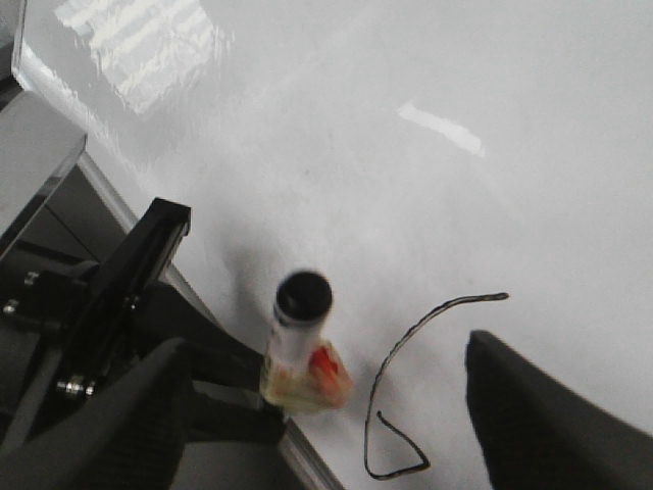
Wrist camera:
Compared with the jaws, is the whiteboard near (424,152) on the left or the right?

right

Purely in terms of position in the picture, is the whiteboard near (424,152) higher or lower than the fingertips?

higher

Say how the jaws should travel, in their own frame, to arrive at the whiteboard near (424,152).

right by 4.4cm, up by 2.7cm, forward by 12.4cm

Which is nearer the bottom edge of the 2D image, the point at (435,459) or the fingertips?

the point at (435,459)

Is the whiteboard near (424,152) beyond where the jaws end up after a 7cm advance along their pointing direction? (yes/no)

yes

